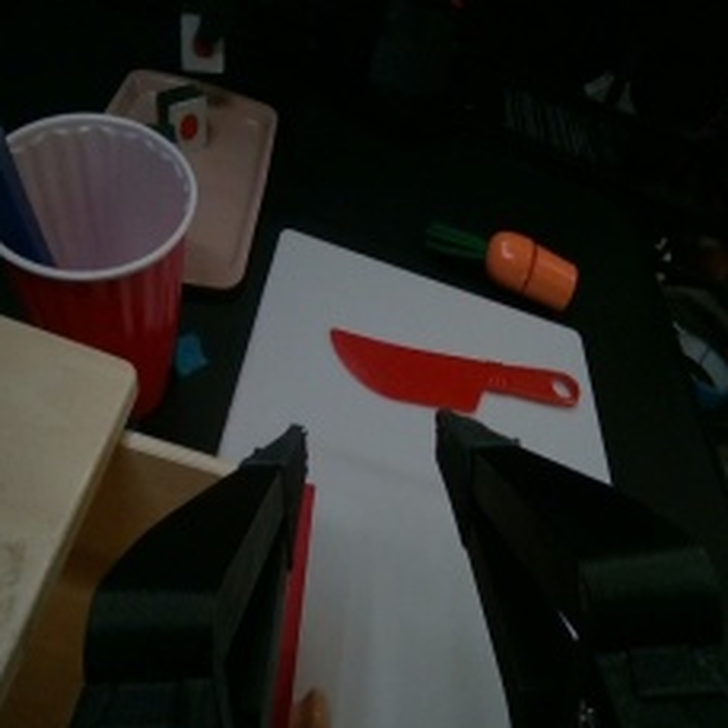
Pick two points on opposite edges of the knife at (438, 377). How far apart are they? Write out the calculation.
Real span ≈ 15.6 cm
Edge pixels: (342, 359), (573, 404)
Span in pixels = sqrt((573 - 342)^2 + (404 - 359)^2) = 235 px
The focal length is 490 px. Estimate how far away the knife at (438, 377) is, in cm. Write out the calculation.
Depth = focal length * real span / span in pixels = 490 * 15.6 / 235 = 32.5 cm
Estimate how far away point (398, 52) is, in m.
0.44
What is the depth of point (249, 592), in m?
0.09
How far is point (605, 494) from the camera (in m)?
0.09
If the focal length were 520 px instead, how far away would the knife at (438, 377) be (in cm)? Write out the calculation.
Depth = focal length * real span / span in pixels = 520 * 15.6 / 235 = 34.5 cm
